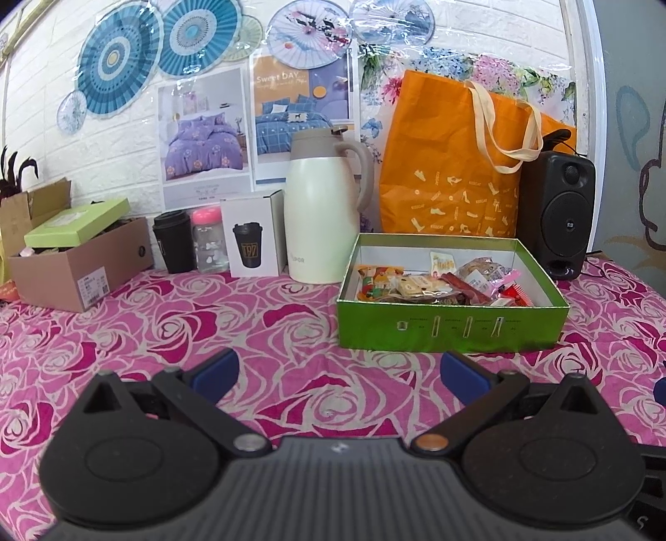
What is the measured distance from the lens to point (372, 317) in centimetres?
32.3

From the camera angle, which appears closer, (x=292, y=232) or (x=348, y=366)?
(x=348, y=366)

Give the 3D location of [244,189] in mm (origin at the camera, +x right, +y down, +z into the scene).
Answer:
(-190, -168, 559)

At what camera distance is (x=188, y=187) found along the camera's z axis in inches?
21.55

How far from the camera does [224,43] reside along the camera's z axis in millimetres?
435

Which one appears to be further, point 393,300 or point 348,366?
point 393,300

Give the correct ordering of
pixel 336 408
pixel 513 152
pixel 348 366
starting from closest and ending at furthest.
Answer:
pixel 336 408, pixel 348 366, pixel 513 152

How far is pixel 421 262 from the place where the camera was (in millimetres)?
496

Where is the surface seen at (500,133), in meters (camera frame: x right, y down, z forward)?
(0.269, -0.247, 0.445)

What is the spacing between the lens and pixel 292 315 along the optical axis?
1.323 feet

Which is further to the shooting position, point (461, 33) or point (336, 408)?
point (461, 33)

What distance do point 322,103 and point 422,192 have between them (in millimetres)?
239

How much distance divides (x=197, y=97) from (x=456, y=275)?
1.834 ft

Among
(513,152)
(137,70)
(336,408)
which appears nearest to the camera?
(336,408)

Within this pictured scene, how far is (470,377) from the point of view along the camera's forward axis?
0.346ft

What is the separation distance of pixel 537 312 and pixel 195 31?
0.742 m

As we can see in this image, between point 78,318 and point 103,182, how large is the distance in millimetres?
352

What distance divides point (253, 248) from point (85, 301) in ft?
1.086

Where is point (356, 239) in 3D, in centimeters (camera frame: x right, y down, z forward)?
(2.0, -5.6, 46.9)

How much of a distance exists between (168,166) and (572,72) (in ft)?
2.854

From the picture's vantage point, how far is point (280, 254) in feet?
1.741

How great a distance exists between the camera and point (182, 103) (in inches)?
18.93

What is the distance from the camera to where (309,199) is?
18.14 inches
